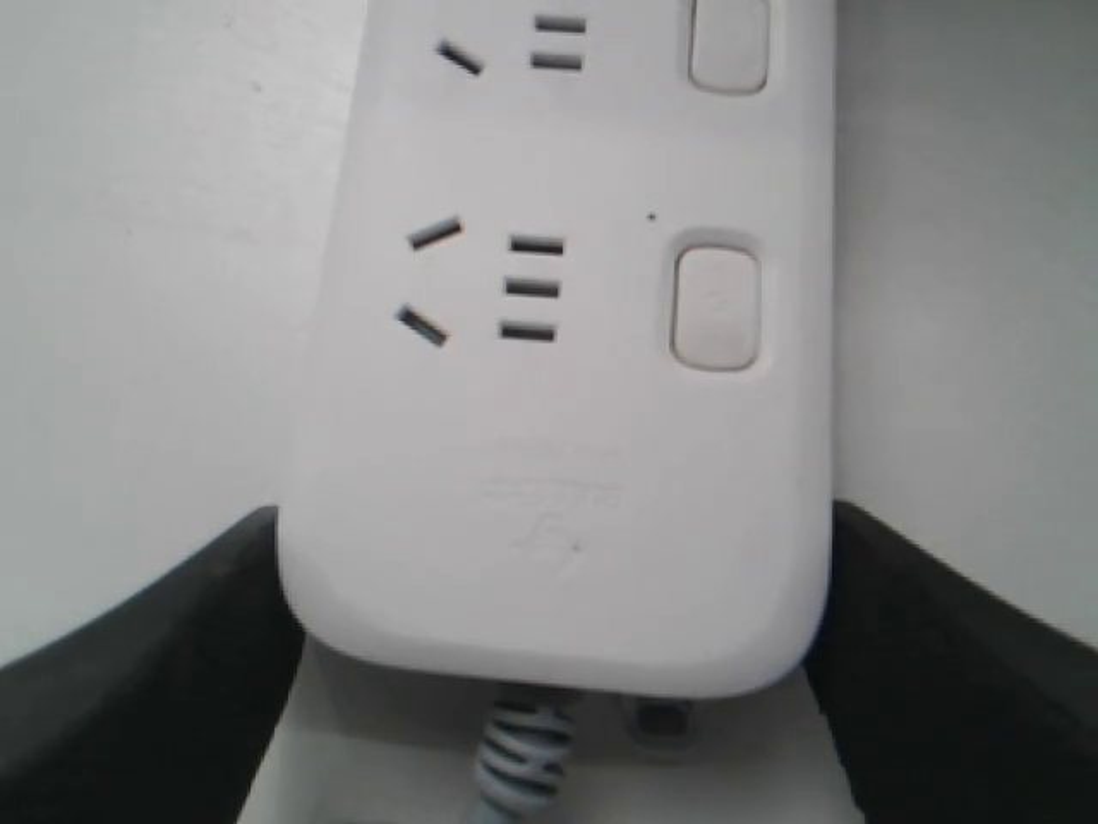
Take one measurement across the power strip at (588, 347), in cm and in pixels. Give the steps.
Real size: about 7.2 cm
Edges: (312, 345), (830, 349)
Size in the image = sqrt((830 - 312)^2 + (349 - 345)^2) = 518 px
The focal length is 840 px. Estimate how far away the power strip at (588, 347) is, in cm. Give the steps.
Distance = focal length * real size / size in the image = 840 * 7.2 / 518 = 11.7 cm
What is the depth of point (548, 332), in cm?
12.0
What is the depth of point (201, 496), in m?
0.137
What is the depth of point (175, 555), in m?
0.134
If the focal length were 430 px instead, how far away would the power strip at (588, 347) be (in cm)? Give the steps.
Distance = focal length * real size / size in the image = 430 * 7.2 / 518 = 6.0 cm
